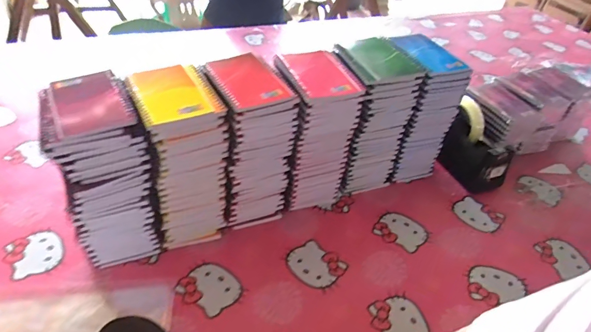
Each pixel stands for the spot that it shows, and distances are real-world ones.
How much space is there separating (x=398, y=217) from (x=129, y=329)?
43.9 centimetres

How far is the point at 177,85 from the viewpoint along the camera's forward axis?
52.5 cm

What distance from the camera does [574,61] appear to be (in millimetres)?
1257

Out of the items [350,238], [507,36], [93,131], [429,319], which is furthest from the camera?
[507,36]

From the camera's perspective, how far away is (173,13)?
2.589 m

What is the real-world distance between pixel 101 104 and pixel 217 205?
0.208 metres

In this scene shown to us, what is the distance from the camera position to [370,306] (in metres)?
0.556

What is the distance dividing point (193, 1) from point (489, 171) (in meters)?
2.342

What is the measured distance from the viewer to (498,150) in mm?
698

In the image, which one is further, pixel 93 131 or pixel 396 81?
pixel 396 81

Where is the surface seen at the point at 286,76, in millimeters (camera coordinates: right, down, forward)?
(-12, -130, 578)

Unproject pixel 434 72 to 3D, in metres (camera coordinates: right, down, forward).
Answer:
(0.212, -0.143, 0.607)

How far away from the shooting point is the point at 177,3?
2557 millimetres

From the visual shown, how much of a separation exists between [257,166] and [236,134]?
7.3cm

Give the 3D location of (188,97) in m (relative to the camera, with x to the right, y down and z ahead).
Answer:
(-0.136, -0.087, 0.509)

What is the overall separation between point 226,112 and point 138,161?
0.126m

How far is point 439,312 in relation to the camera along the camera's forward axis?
55.9 cm

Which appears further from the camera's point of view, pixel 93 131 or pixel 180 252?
pixel 180 252

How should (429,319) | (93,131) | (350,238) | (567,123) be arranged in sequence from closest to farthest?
(93,131) < (429,319) < (350,238) < (567,123)

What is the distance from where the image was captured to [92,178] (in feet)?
1.600

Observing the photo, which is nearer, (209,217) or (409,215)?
(209,217)

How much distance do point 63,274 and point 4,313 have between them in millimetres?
75

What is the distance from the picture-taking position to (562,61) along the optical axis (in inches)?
49.52
